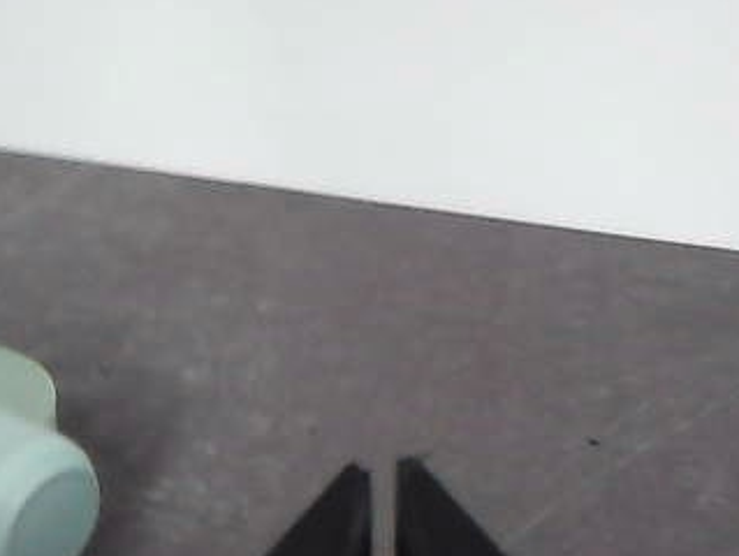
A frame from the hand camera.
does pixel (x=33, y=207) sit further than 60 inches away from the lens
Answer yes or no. No
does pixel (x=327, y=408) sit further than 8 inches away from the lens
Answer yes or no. Yes
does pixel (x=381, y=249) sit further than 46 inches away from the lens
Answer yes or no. No
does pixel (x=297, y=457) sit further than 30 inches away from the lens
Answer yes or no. No
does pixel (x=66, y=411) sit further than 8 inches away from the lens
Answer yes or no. Yes
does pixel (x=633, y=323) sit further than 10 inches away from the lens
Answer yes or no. Yes
